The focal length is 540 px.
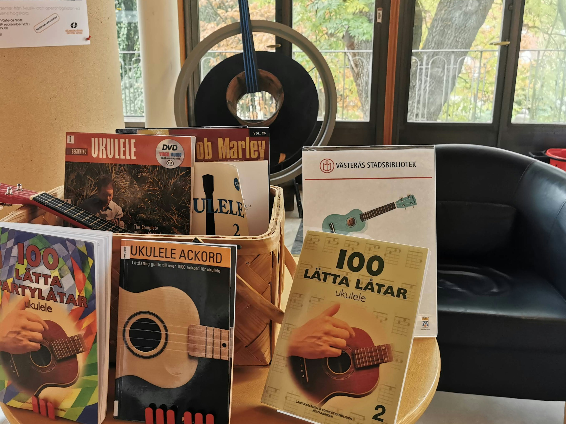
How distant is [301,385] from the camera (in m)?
0.73

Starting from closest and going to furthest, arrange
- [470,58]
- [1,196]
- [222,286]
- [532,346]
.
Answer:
[222,286]
[1,196]
[532,346]
[470,58]

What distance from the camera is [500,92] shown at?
3999 millimetres

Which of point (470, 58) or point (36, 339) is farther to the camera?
point (470, 58)

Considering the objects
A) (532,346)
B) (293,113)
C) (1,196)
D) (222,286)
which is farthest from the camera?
(293,113)

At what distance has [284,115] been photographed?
2857 millimetres

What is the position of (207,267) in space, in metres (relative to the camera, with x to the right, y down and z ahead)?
(-0.10, 0.07, 0.68)

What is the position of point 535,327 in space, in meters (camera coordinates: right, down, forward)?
(0.72, 0.33, 1.59)

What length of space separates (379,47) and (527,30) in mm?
1010

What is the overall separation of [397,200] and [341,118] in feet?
11.1

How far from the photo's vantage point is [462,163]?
6.67 feet

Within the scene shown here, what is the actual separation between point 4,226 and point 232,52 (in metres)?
3.75

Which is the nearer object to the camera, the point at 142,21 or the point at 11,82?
the point at 11,82

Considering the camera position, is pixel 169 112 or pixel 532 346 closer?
pixel 532 346

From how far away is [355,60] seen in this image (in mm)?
4118

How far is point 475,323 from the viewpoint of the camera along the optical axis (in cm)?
161

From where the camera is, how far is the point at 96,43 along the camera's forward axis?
72.7 inches

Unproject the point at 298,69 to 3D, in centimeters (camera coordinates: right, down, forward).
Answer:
(8, -76, 286)

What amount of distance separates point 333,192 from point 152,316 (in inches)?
15.9

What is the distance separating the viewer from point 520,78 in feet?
13.0

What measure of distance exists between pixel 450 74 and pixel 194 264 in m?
3.79

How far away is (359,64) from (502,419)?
2950mm

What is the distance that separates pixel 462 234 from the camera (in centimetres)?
204
